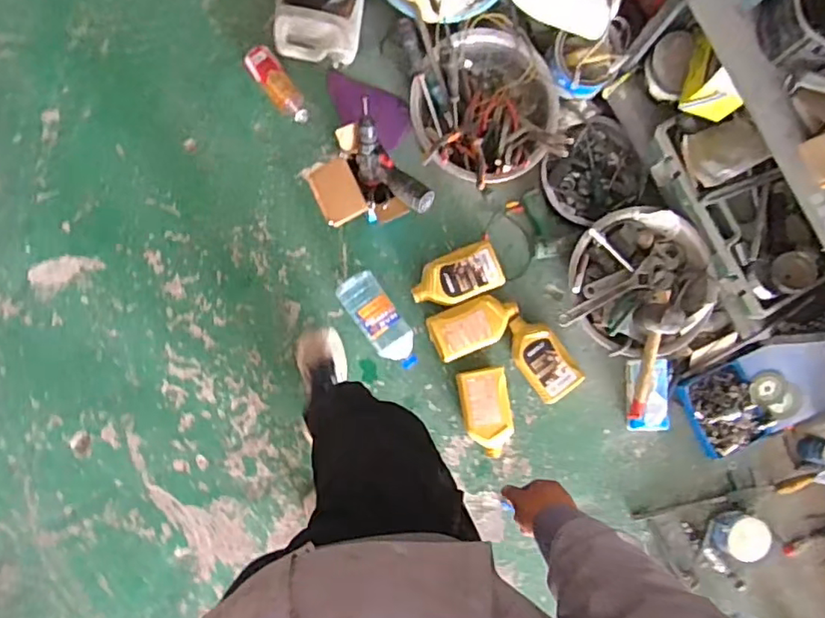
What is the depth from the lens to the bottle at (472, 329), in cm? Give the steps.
Edge pixels: (432, 343), (517, 306)
Real size across the view ≈ 22.4 cm
Apparent size = √((517 - 432)² + (343 - 306)²) = 93 px
Focal length ≈ 580 px
Depth = focal length × real size / apparent size = 580 × 22.4 / 93 = 139.7 cm
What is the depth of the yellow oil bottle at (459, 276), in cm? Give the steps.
Edge pixels: (412, 294), (499, 261)
Real size across the view ≈ 22.8 cm
Apparent size = √((499 - 412)² + (294 - 261)²) = 93 px
Depth = focal length × real size / apparent size = 580 × 22.8 / 93 = 142.2 cm
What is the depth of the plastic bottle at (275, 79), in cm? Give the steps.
Edge pixels: (251, 48), (302, 123)
Real size across the view ≈ 21.2 cm
Apparent size = √((302 - 251)² + (123 - 48)²) = 91 px
Depth = focal length × real size / apparent size = 580 × 21.2 / 91 = 135.1 cm
